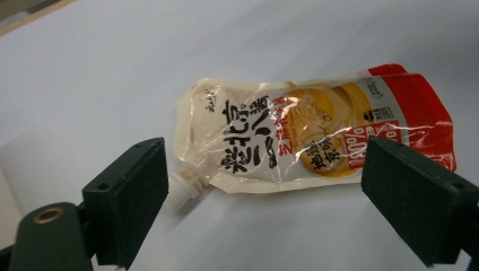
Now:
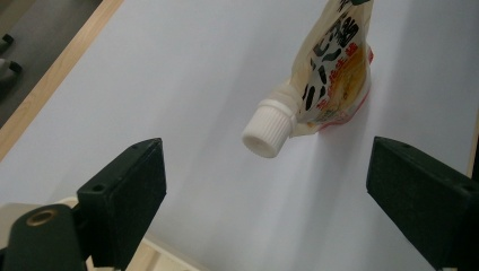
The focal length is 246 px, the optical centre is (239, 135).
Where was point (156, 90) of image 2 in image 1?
[134, 44]
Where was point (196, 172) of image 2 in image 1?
[122, 143]
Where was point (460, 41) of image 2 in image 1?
out of view
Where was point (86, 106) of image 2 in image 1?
[55, 40]
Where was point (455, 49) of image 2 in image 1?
out of view
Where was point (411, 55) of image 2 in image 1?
[467, 87]
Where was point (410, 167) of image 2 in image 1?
on the gripper
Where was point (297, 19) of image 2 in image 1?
[326, 16]
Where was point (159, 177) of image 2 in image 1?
on the gripper
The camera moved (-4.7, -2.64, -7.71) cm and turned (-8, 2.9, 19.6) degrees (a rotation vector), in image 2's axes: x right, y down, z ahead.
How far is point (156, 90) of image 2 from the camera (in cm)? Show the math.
Same point in image 1: (134, 44)
Lens distortion: small
Without the rotation = (134, 44) rotated by (8, -2.9, -19.6) degrees = (80, 48)
Shift in x = 80 - 156 = -76 px
Pixels from centre = 80 - 239 = -159 px
Depth = (focal length * move right - pixels from centre * move ahead) / shift = (246 * (-4.7) - (-159) * (-7.71)) / (-76) = (-1156.2 - 1225.89) / (-76) = -2382.09 / (-76) = 31.3 cm
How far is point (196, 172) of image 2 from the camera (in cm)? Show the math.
Same point in image 1: (122, 143)
Lens distortion: small
Without the rotation = (122, 143) rotated by (8, -2.9, -19.6) degrees = (111, 151)
Shift in x = 111 - 196 = -85 px
Pixels from centre = 111 - 239 = -128 px
Depth = (focal length * move right - pixels from centre * move ahead) / shift = (246 * (-4.7) - (-128) * (-7.71)) / (-85) = (-1156.2 - 986.88) / (-85) = -2143.08 / (-85) = 25.2 cm
